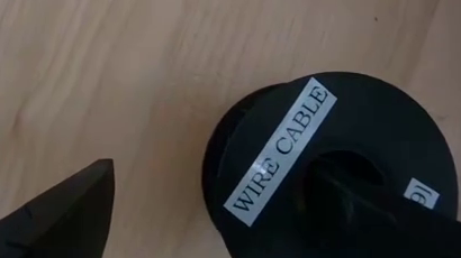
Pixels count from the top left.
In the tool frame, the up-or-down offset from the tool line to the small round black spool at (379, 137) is 0.6 inches up.
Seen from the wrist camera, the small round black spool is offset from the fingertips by 1.8 inches right.
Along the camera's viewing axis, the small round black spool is 3.9 inches out.
